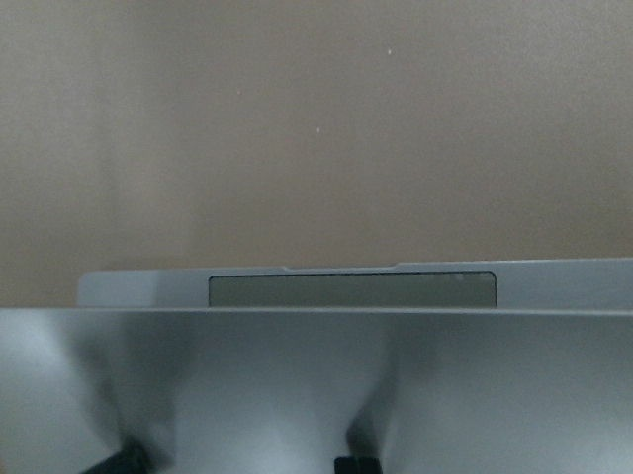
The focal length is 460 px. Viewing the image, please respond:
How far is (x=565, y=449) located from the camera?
149 mm

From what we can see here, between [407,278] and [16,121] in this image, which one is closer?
[407,278]

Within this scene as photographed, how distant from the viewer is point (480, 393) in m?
0.154

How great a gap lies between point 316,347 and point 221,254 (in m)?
0.101

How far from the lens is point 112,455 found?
0.194 meters

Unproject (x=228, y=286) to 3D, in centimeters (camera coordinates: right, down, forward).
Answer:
(-4.5, 2.7, 23.5)

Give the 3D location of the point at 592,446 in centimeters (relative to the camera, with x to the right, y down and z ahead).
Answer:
(8.9, 6.8, 14.6)

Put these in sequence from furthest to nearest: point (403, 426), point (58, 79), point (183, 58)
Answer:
point (58, 79), point (183, 58), point (403, 426)

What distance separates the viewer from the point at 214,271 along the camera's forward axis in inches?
9.39

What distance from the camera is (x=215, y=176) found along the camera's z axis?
0.252 metres

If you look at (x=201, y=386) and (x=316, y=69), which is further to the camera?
(x=316, y=69)

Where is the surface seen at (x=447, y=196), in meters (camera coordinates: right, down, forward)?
(0.061, -0.019, 0.214)

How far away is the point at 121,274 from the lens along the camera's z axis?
25.7 centimetres

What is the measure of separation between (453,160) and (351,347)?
0.105 m

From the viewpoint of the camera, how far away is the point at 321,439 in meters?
0.169

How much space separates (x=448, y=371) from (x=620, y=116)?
0.136 metres

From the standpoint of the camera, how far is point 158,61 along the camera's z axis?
267mm

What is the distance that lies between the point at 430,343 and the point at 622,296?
0.092 m

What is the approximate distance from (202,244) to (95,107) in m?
0.114

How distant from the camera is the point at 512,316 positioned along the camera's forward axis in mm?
150

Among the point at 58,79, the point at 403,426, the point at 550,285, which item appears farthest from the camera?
the point at 58,79

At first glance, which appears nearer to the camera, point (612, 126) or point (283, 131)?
point (612, 126)

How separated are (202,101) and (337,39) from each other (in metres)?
0.082
